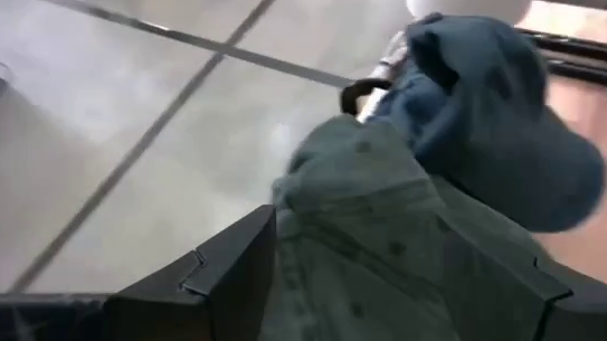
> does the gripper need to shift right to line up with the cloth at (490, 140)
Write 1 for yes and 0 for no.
1
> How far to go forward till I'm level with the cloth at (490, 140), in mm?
141 millimetres
